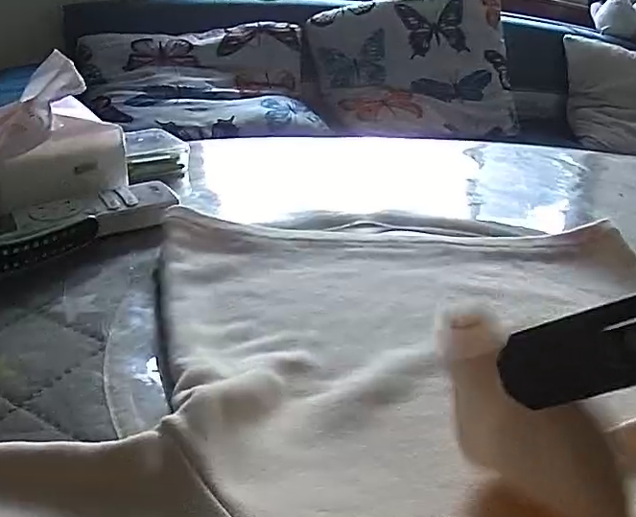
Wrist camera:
Which object has the greater depth, the surface at x=274, y=27 or the surface at x=380, y=375? Return JSON.
Answer:
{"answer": "surface at x=274, y=27"}
Which is the more distant of the surface at x=318, y=435 and the surface at x=435, y=134? Return JSON.
Answer:
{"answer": "surface at x=435, y=134"}
What's the z-distance of the surface at x=337, y=344 from the camera in cm? Round it. Return JSON.
Answer:
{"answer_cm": 32}
camera to the surface at x=245, y=284 distance pls
Use cm. Round it. Return JSON.
Answer:
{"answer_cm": 36}
Give me the depth of the surface at x=271, y=298. Use cm. Round it. Return JSON.
Answer:
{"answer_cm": 35}
How far off is the surface at x=274, y=27 from the surface at x=245, y=284 in cm? Round it. Return JSON.
Answer:
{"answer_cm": 178}
